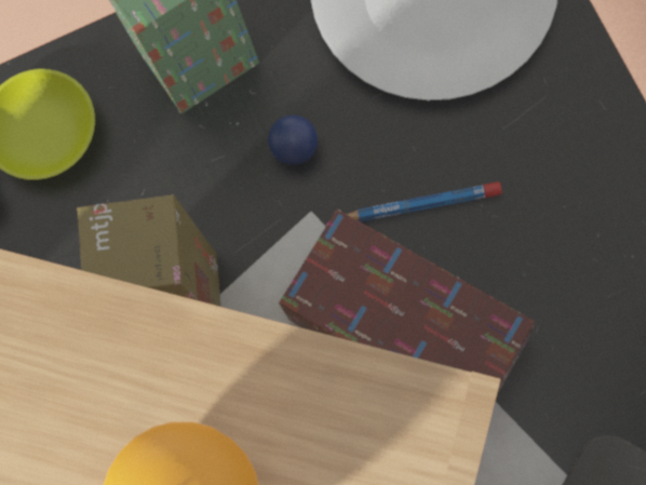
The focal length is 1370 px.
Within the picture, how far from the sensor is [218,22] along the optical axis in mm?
1100

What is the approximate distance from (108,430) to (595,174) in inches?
23.37

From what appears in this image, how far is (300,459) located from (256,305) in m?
0.476

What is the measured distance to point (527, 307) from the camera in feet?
3.763

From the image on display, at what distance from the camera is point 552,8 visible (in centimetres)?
118.8

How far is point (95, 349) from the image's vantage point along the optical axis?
0.719 meters

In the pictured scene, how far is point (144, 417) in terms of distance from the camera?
0.709 m

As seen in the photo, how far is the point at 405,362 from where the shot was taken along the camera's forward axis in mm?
703

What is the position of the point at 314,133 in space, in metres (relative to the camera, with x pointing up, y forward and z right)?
(0.093, 1.169, -0.007)

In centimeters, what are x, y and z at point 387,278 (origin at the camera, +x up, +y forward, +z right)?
(-2.8, 108.4, 5.1)

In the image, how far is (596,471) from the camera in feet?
3.610

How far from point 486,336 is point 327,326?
124 millimetres

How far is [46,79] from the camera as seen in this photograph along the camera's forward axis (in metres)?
1.214

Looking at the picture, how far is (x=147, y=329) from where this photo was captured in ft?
2.360

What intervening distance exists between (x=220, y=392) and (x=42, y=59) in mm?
616

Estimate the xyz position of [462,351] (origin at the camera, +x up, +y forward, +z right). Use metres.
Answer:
(-0.085, 1.065, 0.108)
